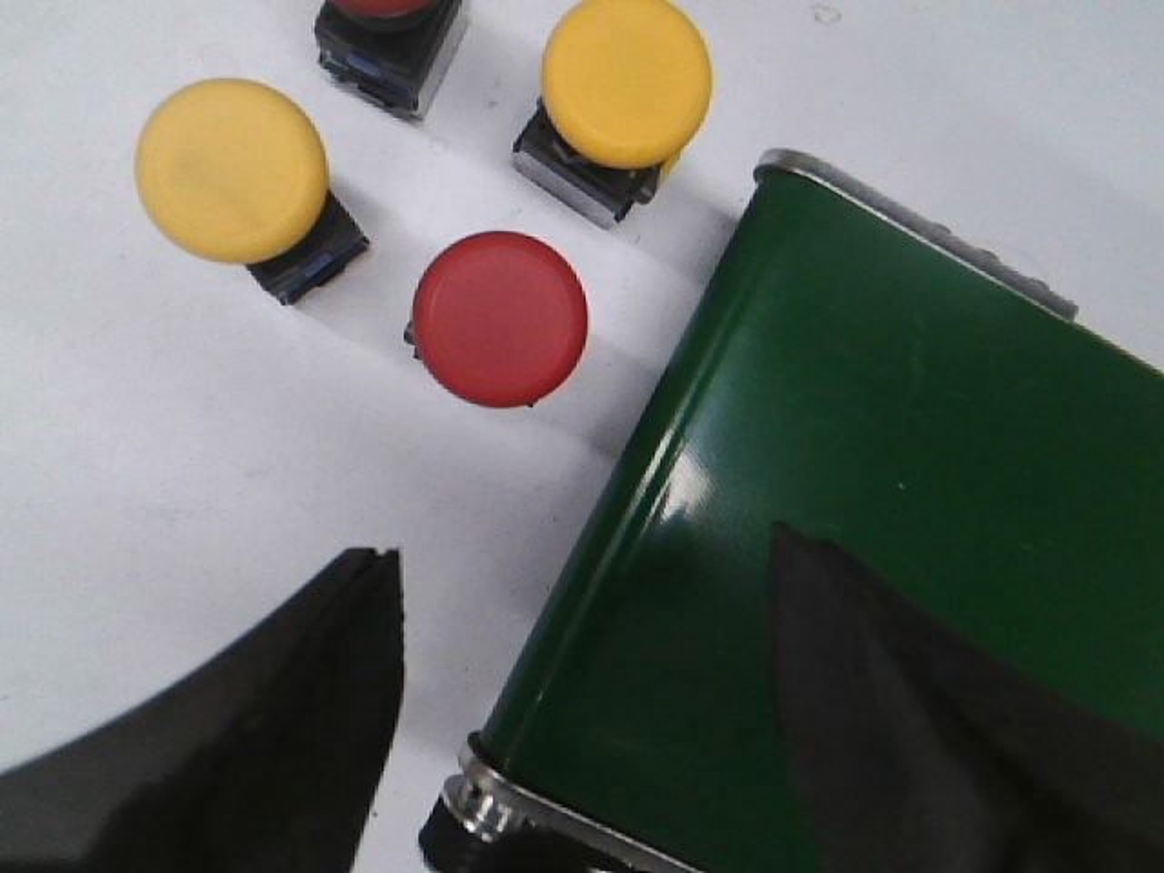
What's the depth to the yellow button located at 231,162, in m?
0.187 metres
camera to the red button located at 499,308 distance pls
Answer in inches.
7.6 inches
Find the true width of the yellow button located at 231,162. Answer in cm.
3.8 centimetres
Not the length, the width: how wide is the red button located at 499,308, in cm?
3.7 centimetres
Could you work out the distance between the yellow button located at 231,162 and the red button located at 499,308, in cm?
6.3 centimetres
